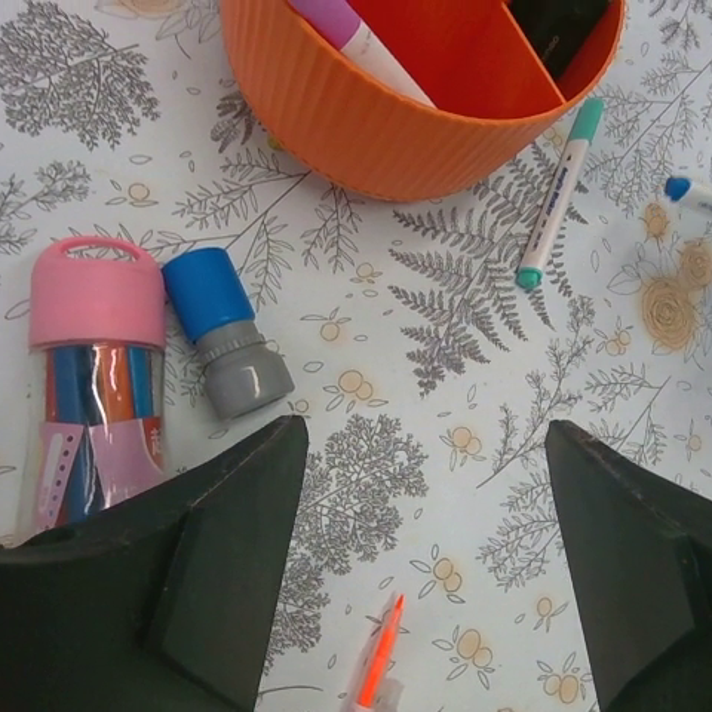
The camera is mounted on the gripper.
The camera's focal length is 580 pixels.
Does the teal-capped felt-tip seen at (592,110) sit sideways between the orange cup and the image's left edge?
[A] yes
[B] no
[B] no

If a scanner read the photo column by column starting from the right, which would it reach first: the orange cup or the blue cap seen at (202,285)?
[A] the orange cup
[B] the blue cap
[A] the orange cup

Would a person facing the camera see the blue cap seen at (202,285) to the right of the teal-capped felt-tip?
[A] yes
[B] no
[A] yes

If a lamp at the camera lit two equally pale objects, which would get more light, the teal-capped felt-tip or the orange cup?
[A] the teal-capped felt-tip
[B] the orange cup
[B] the orange cup

